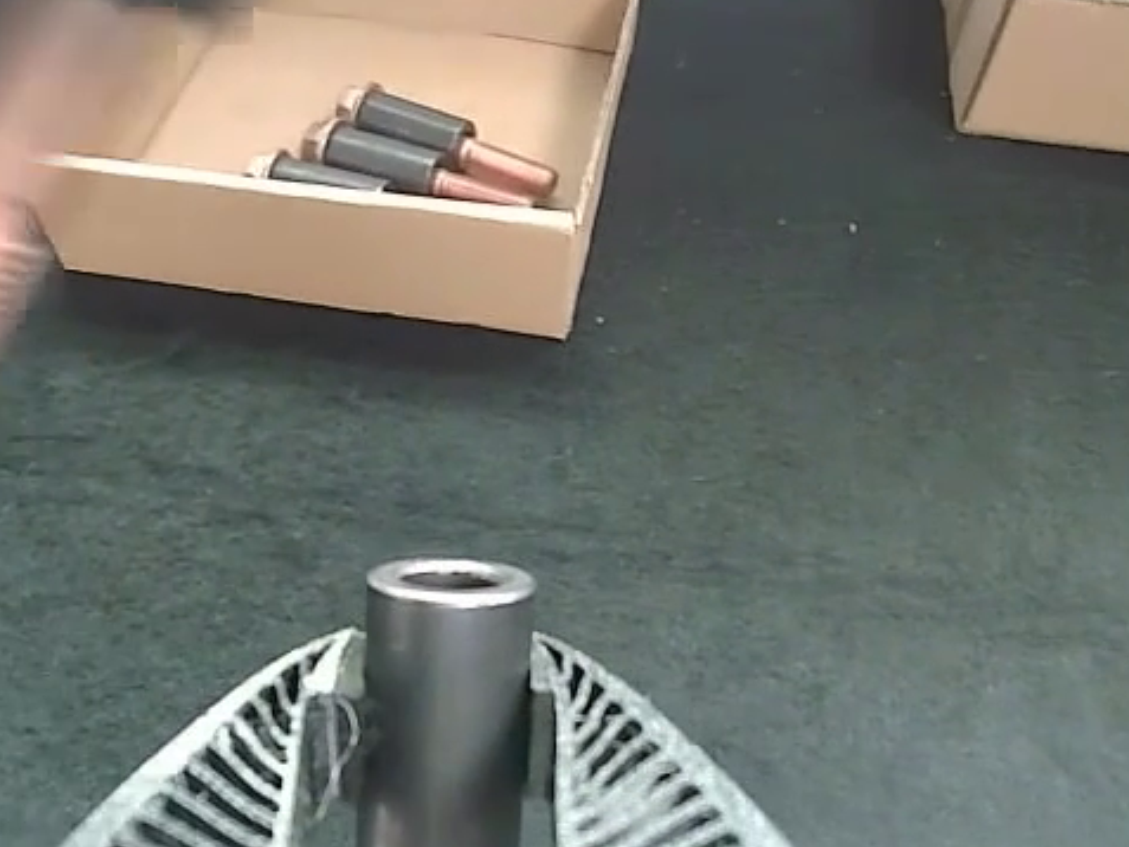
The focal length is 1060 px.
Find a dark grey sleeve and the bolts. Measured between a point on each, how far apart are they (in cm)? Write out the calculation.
Dark grey sleeve: pixel (448, 725), depth: about 12.0 cm
Bolts: pixel (413, 147), depth: about 33.7 cm
Gap in the image plane: about 13.8 cm
Depth gap = 33.7 - 12.0 = 21.7 cm
Total distance = sqrt(gap in the image plane^2 + depth gap^2) = sqrt(13.8^2 + 21.7^2) = 25.7 cm
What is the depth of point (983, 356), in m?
0.308
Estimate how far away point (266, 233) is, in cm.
29.9
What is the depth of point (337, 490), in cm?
27.4
